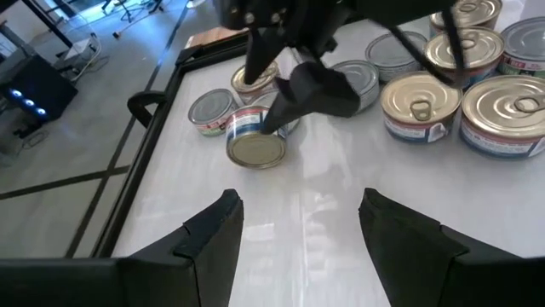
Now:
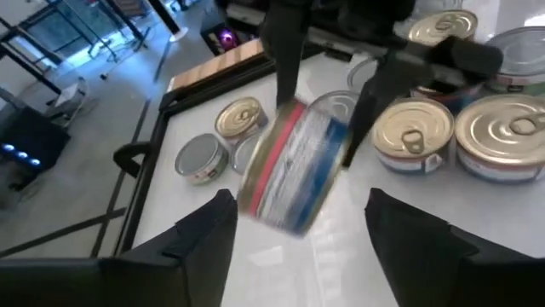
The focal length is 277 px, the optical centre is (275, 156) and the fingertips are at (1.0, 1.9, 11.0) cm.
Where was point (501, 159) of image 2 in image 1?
[501, 133]
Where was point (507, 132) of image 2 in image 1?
[510, 109]
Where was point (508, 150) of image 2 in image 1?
[509, 125]
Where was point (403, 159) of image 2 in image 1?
[409, 125]
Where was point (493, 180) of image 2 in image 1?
[491, 152]
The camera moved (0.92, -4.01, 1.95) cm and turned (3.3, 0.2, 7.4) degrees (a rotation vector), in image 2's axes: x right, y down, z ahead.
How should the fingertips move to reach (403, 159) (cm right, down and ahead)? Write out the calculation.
Match in image 1: (409, 125)
Lens distortion: small
Corrected for the turn = (409, 125) rotated by (-3.3, -0.2, -7.4) degrees = (403, 124)
Parallax in y = 124 - 159 = -35 px
Pixels from centre = 124 - 156 = -32 px
Depth = (focal length · move down - pixels from centre · move ahead) / parallax = (277 · (-4.01) - (-32) · 1.95) / (-35) = (-1110.77 - (-62.4)) / (-35) = -1048.37 / (-35) = 30.0 cm
Right of the camera = (x - centre x) · depth / focal length = (403 - 275) · 30.0 / 277 = 13.9 cm
Down from the camera = (y - centre y) · depth / focal length = (159 - 156) · 30.0 / 277 = 0.3 cm
Offset = (right, down, depth) - fingertips = (13.9, 0.3, 30.0) - (1.0, 1.9, 11.0) = (12.9, -1.6, 19.0) cm
Between the fingers? no
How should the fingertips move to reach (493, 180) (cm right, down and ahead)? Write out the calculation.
Match in image 1: (491, 152)
Lens distortion: small
Corrected for the turn = (491, 152) rotated by (-3.3, -0.2, -7.4) degrees = (488, 140)
Parallax in y = 140 - 180 = -40 px
Pixels from centre = 140 - 156 = -16 px
Depth = (focal length · move down - pixels from centre · move ahead) / parallax = (277 · (-4.01) - (-16) · 1.95) / (-40) = (-1110.77 - (-31.2)) / (-40) = -1079.57 / (-40) = 27.0 cm
Right of the camera ≈ 21.6 cm
Down from the camera ≈ 2.4 cm
Offset = (right, down, depth) - fingertips = (21.6, 2.4, 27.0) - (1.0, 1.9, 11.0) = (20.6, 0.5, 16.0) cm
Between the fingers? no
